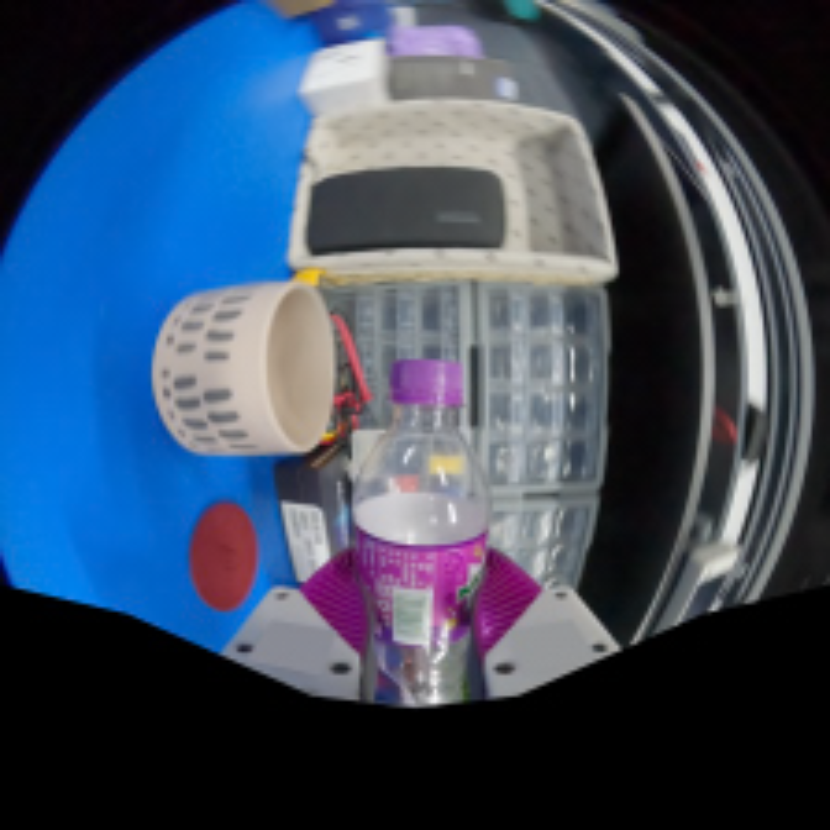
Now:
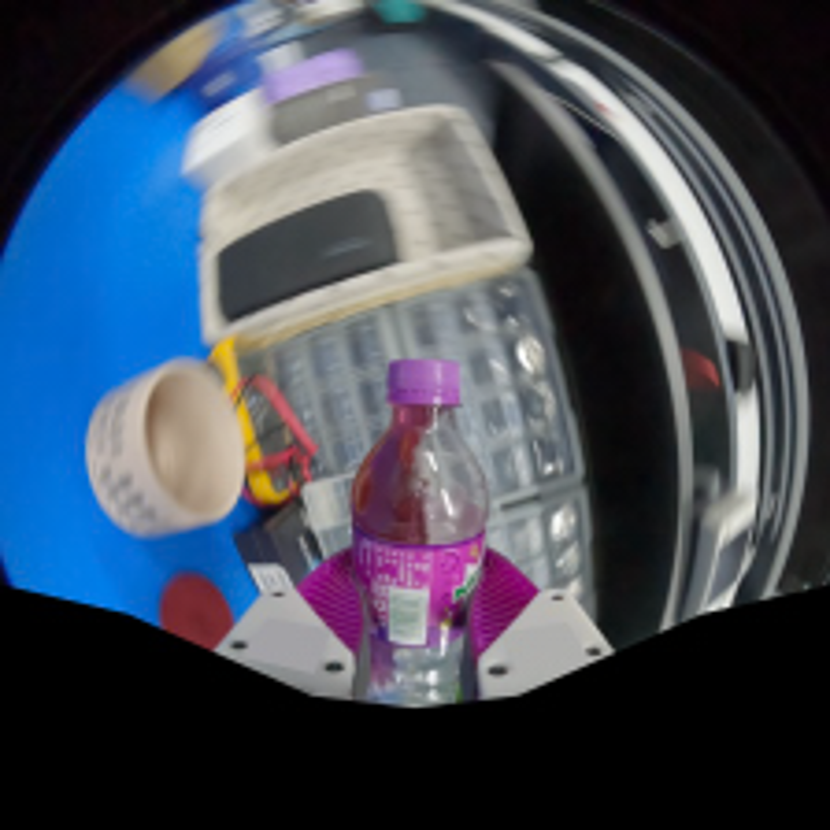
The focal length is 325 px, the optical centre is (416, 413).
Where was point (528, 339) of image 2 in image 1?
[587, 350]
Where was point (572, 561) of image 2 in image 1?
[570, 561]
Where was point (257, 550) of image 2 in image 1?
[298, 487]
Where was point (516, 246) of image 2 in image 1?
[608, 269]
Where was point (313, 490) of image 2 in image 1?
[360, 437]
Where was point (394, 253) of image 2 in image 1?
[501, 239]
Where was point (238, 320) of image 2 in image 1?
[327, 254]
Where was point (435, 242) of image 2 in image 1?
[529, 237]
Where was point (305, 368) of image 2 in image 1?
[375, 317]
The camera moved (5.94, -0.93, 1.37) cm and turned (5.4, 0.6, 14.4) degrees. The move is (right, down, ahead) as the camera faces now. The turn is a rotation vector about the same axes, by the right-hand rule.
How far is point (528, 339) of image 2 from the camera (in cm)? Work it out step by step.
Same point in image 1: (587, 350)
Lens distortion: too large to triangulate
Depth: about 36.8 cm
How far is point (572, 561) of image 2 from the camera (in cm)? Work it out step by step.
Same point in image 1: (570, 561)
Lens distortion: too large to triangulate
Depth: about 38.2 cm
